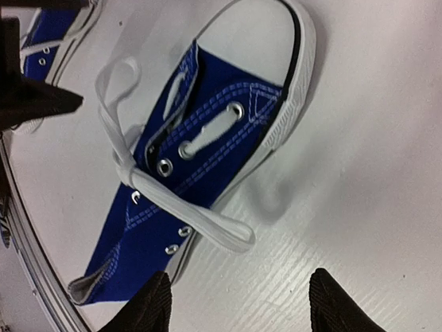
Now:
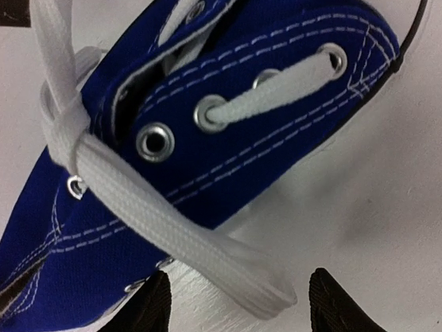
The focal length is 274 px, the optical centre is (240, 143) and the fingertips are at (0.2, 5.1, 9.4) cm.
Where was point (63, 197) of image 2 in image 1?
[130, 204]
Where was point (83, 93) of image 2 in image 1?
[135, 151]
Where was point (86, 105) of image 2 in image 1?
[134, 156]
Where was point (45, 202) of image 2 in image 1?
[121, 213]
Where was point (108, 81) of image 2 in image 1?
[143, 143]
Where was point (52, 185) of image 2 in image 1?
[125, 202]
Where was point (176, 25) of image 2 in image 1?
[169, 108]
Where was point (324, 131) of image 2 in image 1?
[246, 147]
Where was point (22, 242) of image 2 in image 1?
[110, 241]
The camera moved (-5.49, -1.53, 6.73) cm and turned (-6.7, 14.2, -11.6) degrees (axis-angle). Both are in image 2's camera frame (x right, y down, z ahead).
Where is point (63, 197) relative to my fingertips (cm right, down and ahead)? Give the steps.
Same point in image 1: (130, 204)
Lens distortion: large, but it has little effect on this depth
Corrected for the turn = (130, 204) rotated by (6.7, -14.2, 11.6) degrees = (35, 144)
Shift in y = 144 - 197 = -53 px
Pixels from centre = 144 - 143 = 1 px
Depth = (focal length * move down - pixels from centre * move ahead) / shift = (274 * (-1.53) - 1 * 6.73) / (-53) = (-419.22 - 6.73) / (-53) = -425.95 / (-53) = 8.0 cm
Right of the camera: about -6.2 cm
Down from the camera: about 1.8 cm
Offset = (right, down, depth) - fingertips = (-6.2, 1.8, 8.0) - (0.2, 5.1, 9.4) = (-6.4, -3.3, -1.4) cm
Is that point where the fingertips would close? no
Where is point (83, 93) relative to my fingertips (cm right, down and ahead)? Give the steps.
Same point in image 1: (135, 151)
Lens distortion: too large to triangulate
Depth by eye: about 9.7 cm
Right of the camera: about -6.3 cm
Down from the camera: about -2.0 cm
Offset = (right, down, depth) - fingertips = (-6.3, -2.0, 9.7) - (0.2, 5.1, 9.4) = (-6.5, -7.1, 0.3) cm
Is that point where the fingertips would close? no
